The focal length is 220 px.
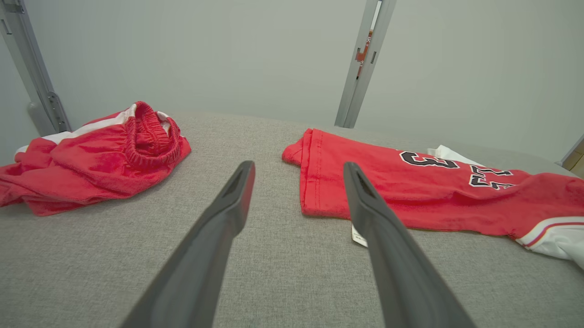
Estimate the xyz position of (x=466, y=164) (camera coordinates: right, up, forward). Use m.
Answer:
(0.262, -0.011, 0.326)

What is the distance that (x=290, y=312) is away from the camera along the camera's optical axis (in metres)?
0.175

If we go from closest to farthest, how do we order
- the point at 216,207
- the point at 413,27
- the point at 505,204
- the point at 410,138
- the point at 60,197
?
the point at 216,207, the point at 60,197, the point at 505,204, the point at 410,138, the point at 413,27

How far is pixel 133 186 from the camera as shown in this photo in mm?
231

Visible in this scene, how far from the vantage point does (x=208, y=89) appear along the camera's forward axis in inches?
28.68

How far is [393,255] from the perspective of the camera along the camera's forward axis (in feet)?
0.207

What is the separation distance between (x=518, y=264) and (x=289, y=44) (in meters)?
0.672

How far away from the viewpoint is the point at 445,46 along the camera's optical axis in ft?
2.160

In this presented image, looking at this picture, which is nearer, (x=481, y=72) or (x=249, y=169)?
(x=249, y=169)

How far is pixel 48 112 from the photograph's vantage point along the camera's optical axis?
2.313 ft

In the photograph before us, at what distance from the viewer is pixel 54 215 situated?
0.211 meters

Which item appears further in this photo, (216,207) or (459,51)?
(459,51)

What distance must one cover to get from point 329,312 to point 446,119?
843mm

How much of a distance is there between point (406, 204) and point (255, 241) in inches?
7.41

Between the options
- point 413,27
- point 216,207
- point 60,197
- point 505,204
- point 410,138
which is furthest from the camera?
point 413,27

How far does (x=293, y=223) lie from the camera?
24.0 cm

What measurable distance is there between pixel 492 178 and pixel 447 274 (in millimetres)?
176

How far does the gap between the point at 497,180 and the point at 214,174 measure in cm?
38.5

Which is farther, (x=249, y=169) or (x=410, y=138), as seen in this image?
(x=410, y=138)

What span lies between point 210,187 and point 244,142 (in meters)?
0.112

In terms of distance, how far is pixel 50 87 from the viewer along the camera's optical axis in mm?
704

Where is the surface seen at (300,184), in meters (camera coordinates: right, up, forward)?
(0.012, -0.036, 0.288)

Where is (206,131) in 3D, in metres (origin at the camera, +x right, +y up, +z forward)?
(-0.143, 0.043, 0.378)
